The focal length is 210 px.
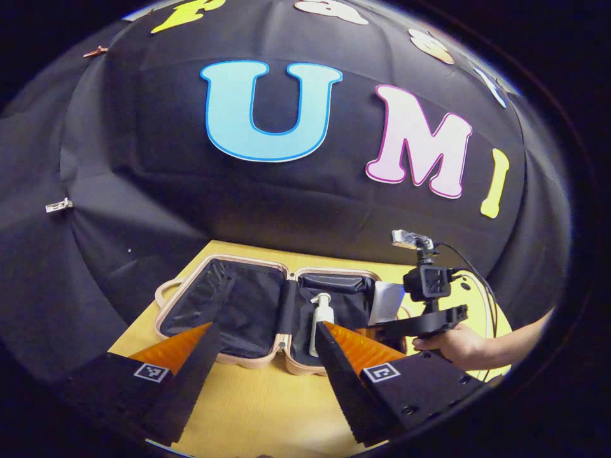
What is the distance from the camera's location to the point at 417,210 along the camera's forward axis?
0.540 m

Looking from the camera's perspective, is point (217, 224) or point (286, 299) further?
point (217, 224)

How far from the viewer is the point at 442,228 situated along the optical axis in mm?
577

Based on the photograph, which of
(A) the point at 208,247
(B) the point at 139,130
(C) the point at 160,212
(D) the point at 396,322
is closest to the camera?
(D) the point at 396,322

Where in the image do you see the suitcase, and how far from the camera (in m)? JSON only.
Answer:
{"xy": [249, 305], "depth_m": 0.378}

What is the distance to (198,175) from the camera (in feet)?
1.506

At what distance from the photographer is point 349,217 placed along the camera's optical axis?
55.3 cm

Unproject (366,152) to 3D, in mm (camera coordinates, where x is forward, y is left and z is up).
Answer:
(446, -150, 203)

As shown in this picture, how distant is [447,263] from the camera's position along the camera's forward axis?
67.9 centimetres

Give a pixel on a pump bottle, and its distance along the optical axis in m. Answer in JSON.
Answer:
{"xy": [320, 315], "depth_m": 0.383}

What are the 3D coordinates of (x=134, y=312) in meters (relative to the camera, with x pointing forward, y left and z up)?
(0.443, 0.542, -0.315)

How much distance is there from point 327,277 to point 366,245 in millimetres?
190

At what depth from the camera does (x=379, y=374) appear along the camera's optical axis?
0.066 metres

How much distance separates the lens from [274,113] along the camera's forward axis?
1.246 feet

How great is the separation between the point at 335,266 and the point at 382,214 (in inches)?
9.26

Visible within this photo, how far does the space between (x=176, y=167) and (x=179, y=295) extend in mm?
361

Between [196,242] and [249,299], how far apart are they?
37.9 centimetres

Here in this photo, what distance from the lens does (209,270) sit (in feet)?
1.531

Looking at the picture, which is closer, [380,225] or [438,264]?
[380,225]

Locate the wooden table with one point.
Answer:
[256,413]
